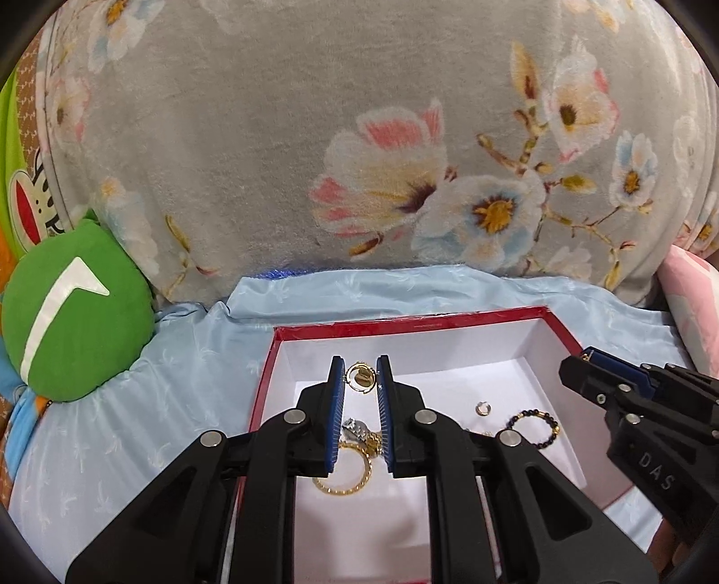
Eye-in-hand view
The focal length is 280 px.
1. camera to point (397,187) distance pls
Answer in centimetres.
Around 33 cm.
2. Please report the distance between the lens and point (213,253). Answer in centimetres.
Around 38 cm.
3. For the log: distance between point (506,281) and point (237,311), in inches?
Around 16 in.
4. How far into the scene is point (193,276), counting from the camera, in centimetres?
Around 41 cm.
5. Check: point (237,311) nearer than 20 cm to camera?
Nope.
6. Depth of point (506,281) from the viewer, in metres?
Around 0.38 m.
